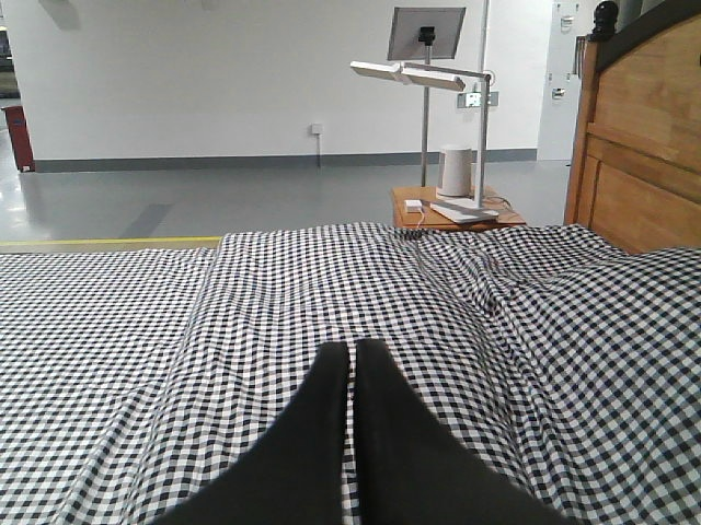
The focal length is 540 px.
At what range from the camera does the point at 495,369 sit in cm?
86.5

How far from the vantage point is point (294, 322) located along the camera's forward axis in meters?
0.986

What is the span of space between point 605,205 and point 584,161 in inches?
6.57

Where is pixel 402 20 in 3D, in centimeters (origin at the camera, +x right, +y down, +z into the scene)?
(17.8, -79.4, 191.8)

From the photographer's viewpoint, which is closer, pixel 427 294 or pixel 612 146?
pixel 427 294

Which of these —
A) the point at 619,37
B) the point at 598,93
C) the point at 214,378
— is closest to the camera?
the point at 214,378

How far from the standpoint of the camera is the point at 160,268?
142.7cm

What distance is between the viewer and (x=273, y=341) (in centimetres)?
92.4

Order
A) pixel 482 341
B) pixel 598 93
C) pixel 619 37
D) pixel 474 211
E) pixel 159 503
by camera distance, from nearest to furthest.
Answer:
pixel 159 503 → pixel 482 341 → pixel 619 37 → pixel 598 93 → pixel 474 211

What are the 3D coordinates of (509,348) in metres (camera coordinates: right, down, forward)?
(0.273, 0.178, 0.940)

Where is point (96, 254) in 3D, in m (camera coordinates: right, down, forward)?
(-0.721, 0.025, 1.544)

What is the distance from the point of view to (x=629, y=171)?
1.259 meters

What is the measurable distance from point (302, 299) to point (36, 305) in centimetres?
64.0

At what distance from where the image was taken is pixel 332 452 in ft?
0.245

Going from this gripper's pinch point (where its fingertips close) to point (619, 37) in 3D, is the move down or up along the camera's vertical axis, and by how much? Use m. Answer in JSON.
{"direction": "up", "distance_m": 0.495}

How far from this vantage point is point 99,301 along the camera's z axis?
125.7 cm

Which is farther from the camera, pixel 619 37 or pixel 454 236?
pixel 454 236

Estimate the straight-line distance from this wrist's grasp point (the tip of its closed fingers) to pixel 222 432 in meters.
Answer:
0.634

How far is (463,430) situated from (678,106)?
76.8 centimetres

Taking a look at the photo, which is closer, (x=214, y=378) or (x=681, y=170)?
(x=214, y=378)

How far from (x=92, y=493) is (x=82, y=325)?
52.4 cm

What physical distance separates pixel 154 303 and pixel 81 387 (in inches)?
12.59

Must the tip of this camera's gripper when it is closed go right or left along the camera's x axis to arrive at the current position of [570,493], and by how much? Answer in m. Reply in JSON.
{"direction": "right", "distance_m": 0.259}

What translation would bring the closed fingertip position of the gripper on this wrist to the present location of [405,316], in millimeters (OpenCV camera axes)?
(96, 96, 838)

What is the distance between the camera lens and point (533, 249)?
4.536ft

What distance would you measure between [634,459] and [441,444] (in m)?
0.716

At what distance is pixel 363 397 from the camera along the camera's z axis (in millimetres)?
96
